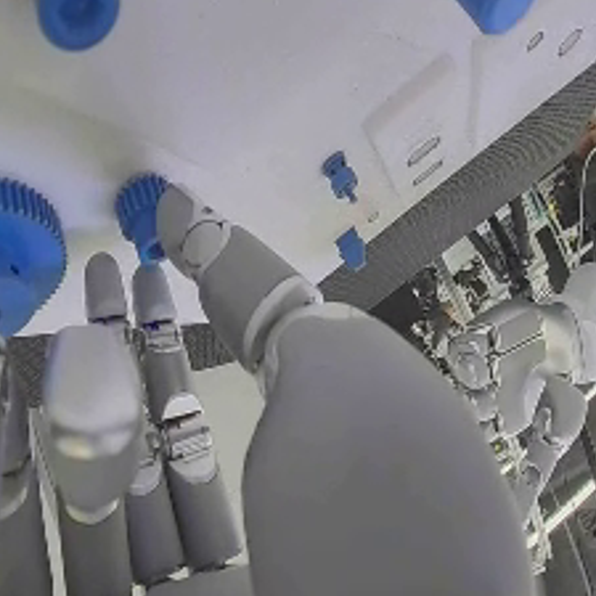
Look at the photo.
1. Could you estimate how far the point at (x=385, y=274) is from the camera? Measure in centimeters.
Roughly 53.1cm from the viewpoint.
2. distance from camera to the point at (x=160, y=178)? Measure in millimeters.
Approximately 124mm.
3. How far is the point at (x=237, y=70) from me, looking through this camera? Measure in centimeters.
It's roughly 10.6cm from the lens.
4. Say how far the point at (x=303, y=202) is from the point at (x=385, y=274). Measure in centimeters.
My estimate is 34.7cm.
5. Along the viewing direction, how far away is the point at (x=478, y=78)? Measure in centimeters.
18.4cm or so.
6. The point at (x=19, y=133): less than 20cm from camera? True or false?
True.
